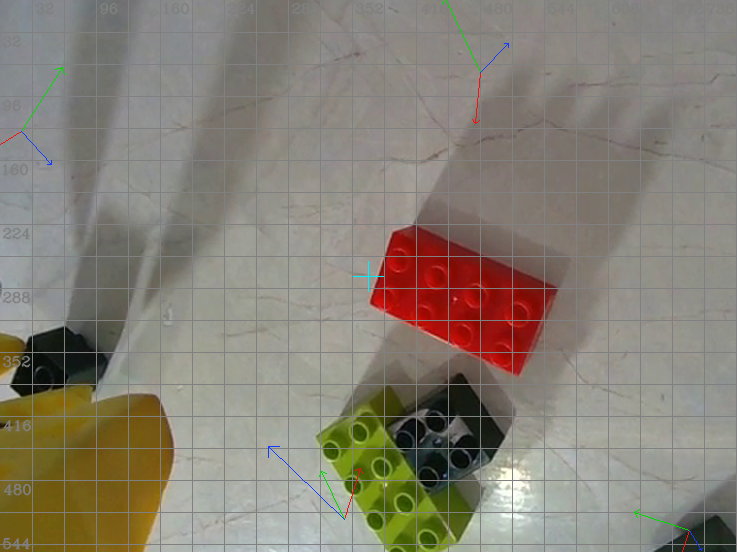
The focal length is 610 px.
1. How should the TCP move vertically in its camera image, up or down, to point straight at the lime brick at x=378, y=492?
Down.
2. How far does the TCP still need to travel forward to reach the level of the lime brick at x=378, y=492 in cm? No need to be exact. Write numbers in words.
Ten centimetres.
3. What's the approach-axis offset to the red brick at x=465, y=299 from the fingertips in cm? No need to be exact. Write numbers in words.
Eleven centimetres.
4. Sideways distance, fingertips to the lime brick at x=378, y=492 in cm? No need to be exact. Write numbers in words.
Three centimetres left.
